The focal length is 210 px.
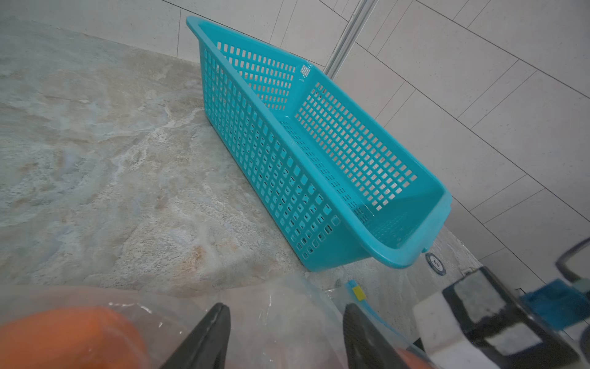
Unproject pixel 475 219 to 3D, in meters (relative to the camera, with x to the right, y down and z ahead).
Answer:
(0.456, 0.057, 0.495)

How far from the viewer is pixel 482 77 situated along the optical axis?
447mm

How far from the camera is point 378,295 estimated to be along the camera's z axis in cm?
25.1

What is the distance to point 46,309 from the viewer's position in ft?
0.397

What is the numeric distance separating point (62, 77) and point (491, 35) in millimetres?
735

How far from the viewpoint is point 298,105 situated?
1.426 ft

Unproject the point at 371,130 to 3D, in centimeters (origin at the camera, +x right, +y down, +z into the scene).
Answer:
(14.3, -9.8, 34.4)

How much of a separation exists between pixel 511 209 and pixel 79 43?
83.4 cm

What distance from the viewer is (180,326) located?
14.6 cm

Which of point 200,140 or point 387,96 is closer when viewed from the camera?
point 200,140

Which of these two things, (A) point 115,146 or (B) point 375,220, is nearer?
(A) point 115,146

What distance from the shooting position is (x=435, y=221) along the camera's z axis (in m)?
0.201

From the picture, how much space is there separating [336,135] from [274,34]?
1.056ft

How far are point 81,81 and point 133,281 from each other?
0.823 ft

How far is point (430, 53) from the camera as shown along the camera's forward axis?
0.500m

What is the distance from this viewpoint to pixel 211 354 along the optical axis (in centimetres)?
7.4

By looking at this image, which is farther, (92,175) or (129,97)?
(129,97)

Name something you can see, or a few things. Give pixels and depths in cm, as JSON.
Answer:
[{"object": "table", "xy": [95, 144], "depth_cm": 20.6}, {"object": "basket", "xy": [271, 179], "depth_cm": 21.2}]
